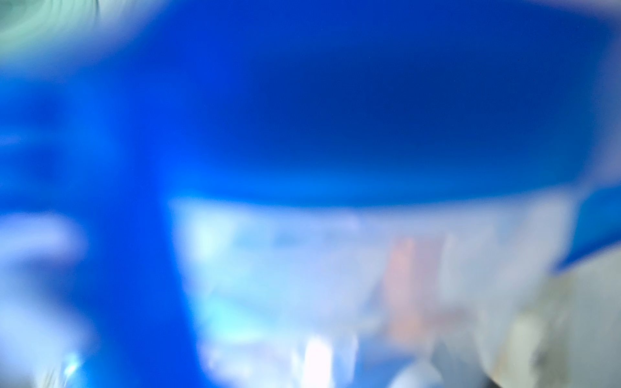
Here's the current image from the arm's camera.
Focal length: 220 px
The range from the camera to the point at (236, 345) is 2.9 inches.
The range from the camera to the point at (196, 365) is 7.5 inches.
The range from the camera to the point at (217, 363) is 2.6 inches.
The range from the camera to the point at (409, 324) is 5.9 inches.
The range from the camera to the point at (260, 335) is 5.9 inches.
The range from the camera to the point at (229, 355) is 2.7 inches.
